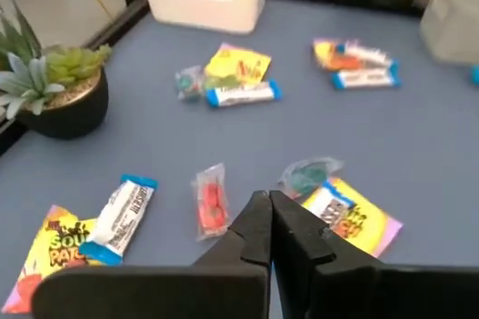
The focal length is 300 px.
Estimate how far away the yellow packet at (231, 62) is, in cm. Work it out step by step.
True size ≈ 8.0 cm
Opposite edges: (211, 58), (265, 69)
Apparent size = √((265 - 211)² + (69 - 58)²) = 55 px
Depth = focal length · true size / apparent size = 300 · 8.0 / 55 = 43.6 cm
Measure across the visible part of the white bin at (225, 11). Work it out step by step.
True size ≈ 17.9 cm
Opposite edges: (152, 12), (260, 12)
Apparent size = 260 - 152 = 108 px
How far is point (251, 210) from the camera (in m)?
0.09
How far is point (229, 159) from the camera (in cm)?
31.4
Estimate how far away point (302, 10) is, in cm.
53.8
